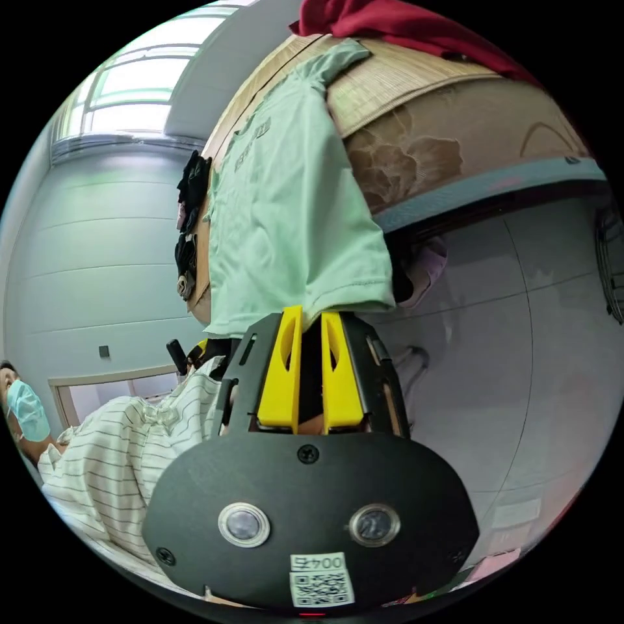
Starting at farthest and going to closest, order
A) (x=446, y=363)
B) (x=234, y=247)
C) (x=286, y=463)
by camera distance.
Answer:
(x=446, y=363) → (x=234, y=247) → (x=286, y=463)

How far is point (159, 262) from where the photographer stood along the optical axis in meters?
1.893

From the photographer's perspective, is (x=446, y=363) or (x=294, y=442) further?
(x=446, y=363)

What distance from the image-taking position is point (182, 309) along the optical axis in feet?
6.922

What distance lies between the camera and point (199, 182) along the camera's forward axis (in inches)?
35.48

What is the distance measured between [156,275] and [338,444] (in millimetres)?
2836

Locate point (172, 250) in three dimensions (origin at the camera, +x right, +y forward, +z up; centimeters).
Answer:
(-198.7, 202.5, 94.0)

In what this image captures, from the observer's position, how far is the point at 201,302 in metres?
1.111

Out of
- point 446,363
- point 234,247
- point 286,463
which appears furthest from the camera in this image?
point 446,363

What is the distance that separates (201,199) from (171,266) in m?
1.496

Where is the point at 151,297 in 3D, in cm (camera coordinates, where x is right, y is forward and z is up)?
(-209.1, 180.2, 25.4)

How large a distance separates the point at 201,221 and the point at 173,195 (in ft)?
6.830

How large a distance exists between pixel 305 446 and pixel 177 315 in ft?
8.883

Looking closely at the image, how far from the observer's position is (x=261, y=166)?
0.396 m

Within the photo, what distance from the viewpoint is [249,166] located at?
470mm

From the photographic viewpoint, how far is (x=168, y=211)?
1935 mm

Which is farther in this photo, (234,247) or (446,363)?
(446,363)

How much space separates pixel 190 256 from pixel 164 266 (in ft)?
4.850

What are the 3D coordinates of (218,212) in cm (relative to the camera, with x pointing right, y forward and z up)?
(-42.9, 68.5, 47.8)

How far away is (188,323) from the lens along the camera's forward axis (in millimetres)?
2152

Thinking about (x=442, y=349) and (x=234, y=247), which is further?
(x=442, y=349)

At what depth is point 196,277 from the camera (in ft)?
3.640
